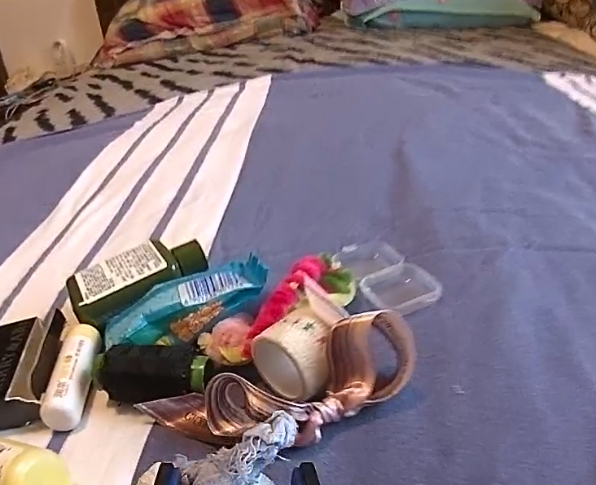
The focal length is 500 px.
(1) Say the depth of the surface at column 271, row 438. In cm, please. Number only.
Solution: 12
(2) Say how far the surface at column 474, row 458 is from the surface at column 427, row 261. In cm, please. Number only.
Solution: 13
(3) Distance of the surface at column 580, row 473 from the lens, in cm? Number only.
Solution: 14
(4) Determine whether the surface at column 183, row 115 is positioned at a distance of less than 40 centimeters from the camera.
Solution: no
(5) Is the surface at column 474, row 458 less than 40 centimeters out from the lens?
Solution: yes
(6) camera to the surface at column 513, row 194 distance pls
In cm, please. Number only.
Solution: 35
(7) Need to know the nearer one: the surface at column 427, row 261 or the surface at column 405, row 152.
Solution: surface at column 427, row 261
